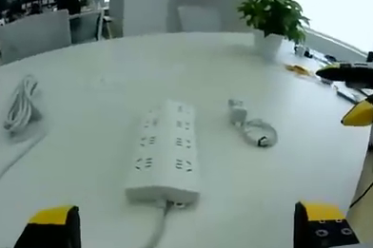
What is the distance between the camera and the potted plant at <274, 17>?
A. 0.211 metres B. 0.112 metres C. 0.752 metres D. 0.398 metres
C

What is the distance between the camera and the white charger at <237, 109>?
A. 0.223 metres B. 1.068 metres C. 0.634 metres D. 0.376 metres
D

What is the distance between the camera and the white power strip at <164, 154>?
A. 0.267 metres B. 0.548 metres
A

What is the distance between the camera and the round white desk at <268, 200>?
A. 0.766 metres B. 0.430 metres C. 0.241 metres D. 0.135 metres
C

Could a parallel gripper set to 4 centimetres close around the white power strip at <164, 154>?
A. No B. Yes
A

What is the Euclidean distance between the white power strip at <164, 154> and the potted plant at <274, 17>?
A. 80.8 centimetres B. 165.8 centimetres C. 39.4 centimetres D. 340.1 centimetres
A

